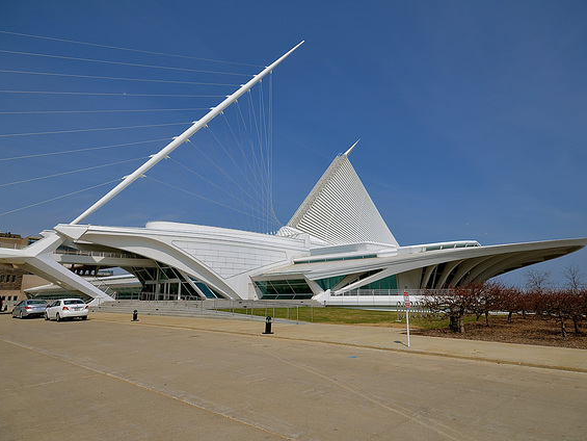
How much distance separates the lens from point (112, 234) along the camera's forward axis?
143 ft

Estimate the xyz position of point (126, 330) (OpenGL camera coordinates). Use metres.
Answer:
(-7.98, -5.24, -19.47)

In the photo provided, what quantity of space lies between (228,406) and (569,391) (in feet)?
20.6

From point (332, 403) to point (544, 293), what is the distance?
67.7 feet

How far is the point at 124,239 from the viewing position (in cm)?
4465

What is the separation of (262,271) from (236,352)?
40.4 meters

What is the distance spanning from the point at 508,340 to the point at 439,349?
4811mm

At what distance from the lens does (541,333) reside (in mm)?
17973

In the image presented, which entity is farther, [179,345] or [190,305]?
[190,305]

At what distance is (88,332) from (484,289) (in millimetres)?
18074

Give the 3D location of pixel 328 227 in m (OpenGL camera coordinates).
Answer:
(6.00, -1.18, -69.02)

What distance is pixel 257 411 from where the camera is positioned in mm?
6080

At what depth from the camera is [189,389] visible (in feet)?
24.3

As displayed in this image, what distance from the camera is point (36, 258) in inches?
1587

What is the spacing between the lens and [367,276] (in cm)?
4491

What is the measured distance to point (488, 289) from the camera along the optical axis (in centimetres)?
1976

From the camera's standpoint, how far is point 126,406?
6.37 meters

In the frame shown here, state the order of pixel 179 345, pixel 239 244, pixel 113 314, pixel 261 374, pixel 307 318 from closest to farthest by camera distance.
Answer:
pixel 261 374, pixel 179 345, pixel 307 318, pixel 113 314, pixel 239 244

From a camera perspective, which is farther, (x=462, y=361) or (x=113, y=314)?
(x=113, y=314)

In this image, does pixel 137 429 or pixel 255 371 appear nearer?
pixel 137 429

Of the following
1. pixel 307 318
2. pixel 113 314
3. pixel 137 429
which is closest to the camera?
pixel 137 429

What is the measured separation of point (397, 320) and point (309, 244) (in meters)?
37.4

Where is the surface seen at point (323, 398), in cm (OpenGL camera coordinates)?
(50, -298, -680)
